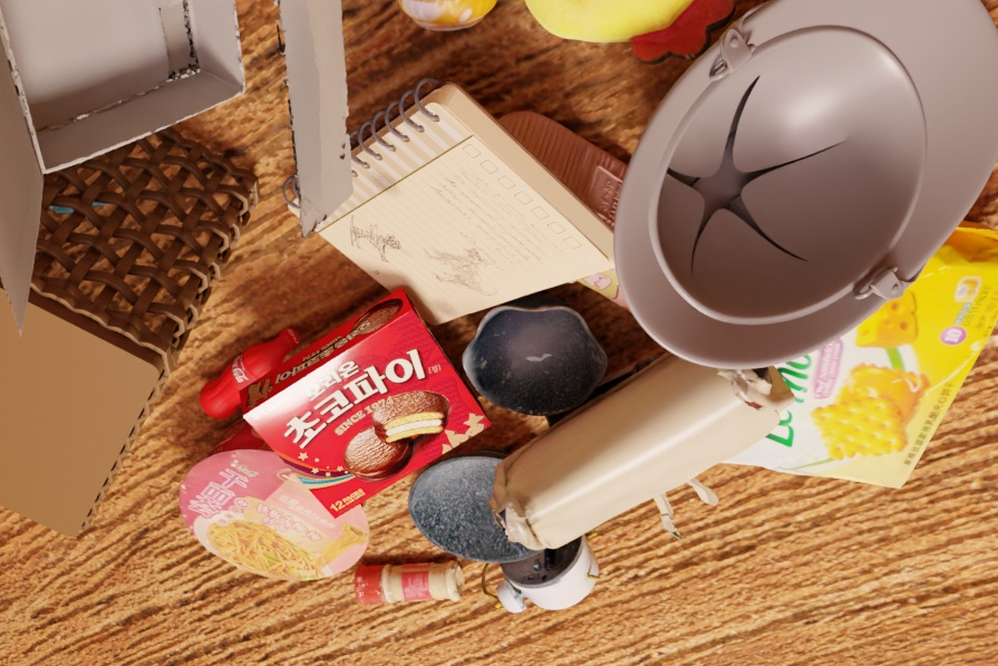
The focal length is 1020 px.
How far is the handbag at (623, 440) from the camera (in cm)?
71.9
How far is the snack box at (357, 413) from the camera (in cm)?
81.6
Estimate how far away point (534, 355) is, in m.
0.774
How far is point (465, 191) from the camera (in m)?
0.690
